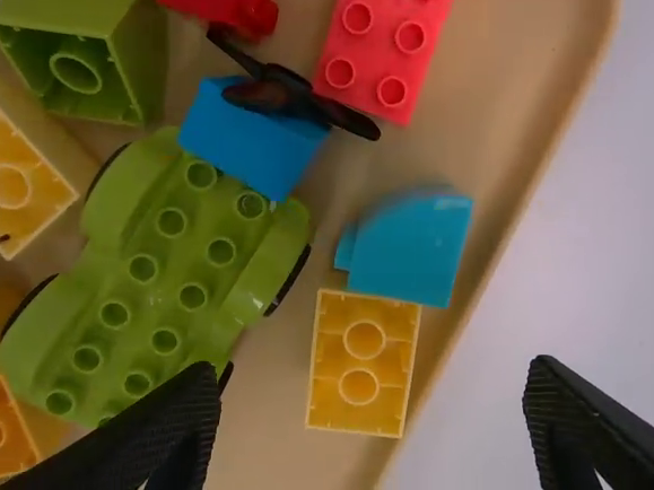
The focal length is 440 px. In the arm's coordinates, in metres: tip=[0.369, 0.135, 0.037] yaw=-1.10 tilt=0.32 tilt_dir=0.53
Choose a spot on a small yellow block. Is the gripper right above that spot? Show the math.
Small yellow block: pixel (363, 364)
Going straight down, the gripper lands at: (375, 315)
Error right in the picture ≈ -0.004 m
Error up in the picture ≈ -0.017 m
Picture right, in the arm's axes = (cos(yaw), sin(yaw)) = (cos(-1.10), sin(-1.10)) = (0.454, -0.891)
Picture up, in the arm's axes = (-sin(yaw), cos(yaw)) = (0.891, 0.454)
Move = error right × picture right + error up × picture up = -0.004 × (0.454, -0.891) + (-0.017) × (0.891, 0.454) = (-0.017, -0.004) m
Target = tip + move = (0.369, 0.135) + (-0.017, -0.004) = (0.352, 0.131) m
Length of the move = √((-0.017)² + (-0.004)²) = 0.017 m
Lined up (within 0.02 m)? 0.017 < 0.02, so yes
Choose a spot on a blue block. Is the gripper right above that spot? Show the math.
Blue block: pixel (252, 140)
Going straight down, the gripper lands at: (375, 315)
Error right in the picture ≈ -0.033 m
Error up in the picture ≈ 0.053 m
Picture right, in the arm's axes = (cos(yaw), sin(yaw)) = (cos(-1.10), sin(-1.10)) = (0.454, -0.891)
Picture up, in the arm's axes = (-sin(yaw), cos(yaw)) = (0.891, 0.454)
Move = error right × picture right + error up × picture up = -0.033 × (0.454, -0.891) + 0.053 × (0.891, 0.454) = (0.032, 0.053) m
Target = tip + move = (0.369, 0.135) + (0.032, 0.053) = (0.401, 0.188) m
Length of the move = √(0.032² + 0.053²) = 0.062 m
Lined up (within 0.02 m)? 0.062 ≥ 0.02, so no
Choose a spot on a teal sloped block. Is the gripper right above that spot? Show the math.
Teal sloped block: pixel (409, 248)
Going straight down, the gripper lands at: (375, 315)
Error right in the picture ≈ 0.009 m
Error up in the picture ≈ 0.024 m
Picture right, in the arm's axes = (cos(yaw), sin(yaw)) = (cos(-1.10), sin(-1.10)) = (0.454, -0.891)
Picture up, in the arm's axes = (-sin(yaw), cos(yaw)) = (0.891, 0.454)
Move = error right × picture right + error up × picture up = 0.009 × (0.454, -0.891) + 0.024 × (0.891, 0.454) = (0.025, 0.003) m
Target = tip + move = (0.369, 0.135) + (0.025, 0.003) = (0.394, 0.138) m
Length of the move = √(0.025² + 0.003²) = 0.025 m
Lined up (within 0.02 m)? 0.025 ≥ 0.02, so no
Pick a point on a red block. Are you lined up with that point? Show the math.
Red block: pixel (391, 27)
Going straight down, the gripper lands at: (375, 315)
Error right in the picture ≈ 0.004 m
Error up in the picture ≈ 0.087 m
Picture right, in the arm's axes = (cos(yaw), sin(yaw)) = (cos(-1.10), sin(-1.10)) = (0.454, -0.891)
Picture up, in the arm's axes = (-sin(yaw), cos(yaw)) = (0.891, 0.454)
Move = error right × picture right + error up × picture up = 0.004 × (0.454, -0.891) + 0.087 × (0.891, 0.454) = (0.079, 0.036) m
Target = tip + move = (0.369, 0.135) + (0.079, 0.036) = (0.448, 0.171) m
Length of the move = √(0.079² + 0.036²) = 0.087 m
Lined up (within 0.02 m)? 0.087 ≥ 0.02, so no
